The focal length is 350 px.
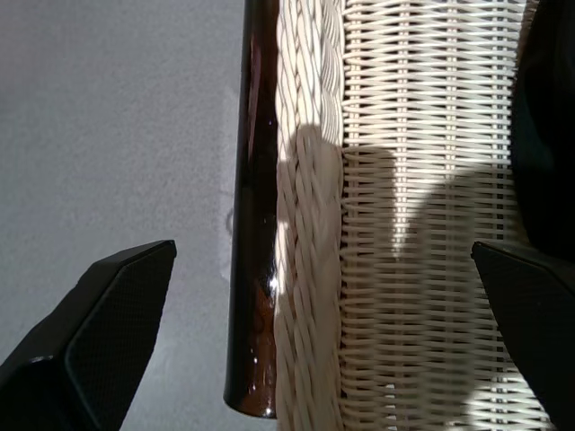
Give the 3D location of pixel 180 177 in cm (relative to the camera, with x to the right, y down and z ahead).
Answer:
(-15.9, -6.3, 53.0)

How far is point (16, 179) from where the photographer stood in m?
0.572

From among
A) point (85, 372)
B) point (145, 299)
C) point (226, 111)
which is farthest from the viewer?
point (226, 111)

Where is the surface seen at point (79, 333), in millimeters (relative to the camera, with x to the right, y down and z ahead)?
(-39, 21, 65)

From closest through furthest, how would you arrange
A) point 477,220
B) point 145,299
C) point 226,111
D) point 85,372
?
1. point 85,372
2. point 145,299
3. point 477,220
4. point 226,111

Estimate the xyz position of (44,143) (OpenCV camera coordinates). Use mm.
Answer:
(-394, -124, 566)

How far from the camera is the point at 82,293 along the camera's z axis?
0.076m

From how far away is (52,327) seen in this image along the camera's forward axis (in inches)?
2.61

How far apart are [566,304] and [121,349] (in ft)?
0.316

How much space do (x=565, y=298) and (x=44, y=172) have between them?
26.51 inches

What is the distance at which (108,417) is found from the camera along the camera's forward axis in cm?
7.3

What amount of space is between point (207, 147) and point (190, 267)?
0.596 feet

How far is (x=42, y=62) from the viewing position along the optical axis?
571 mm

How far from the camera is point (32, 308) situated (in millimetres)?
558

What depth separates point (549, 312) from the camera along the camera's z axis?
0.076 meters

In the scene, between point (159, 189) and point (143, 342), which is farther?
point (159, 189)

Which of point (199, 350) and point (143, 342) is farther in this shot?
point (199, 350)

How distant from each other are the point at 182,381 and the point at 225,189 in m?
0.301

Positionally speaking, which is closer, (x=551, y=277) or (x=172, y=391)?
(x=551, y=277)

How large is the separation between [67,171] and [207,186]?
0.238 metres

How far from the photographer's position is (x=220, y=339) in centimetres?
52.6

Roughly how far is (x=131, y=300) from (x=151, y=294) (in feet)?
0.034

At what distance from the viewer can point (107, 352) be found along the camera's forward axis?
0.073 m
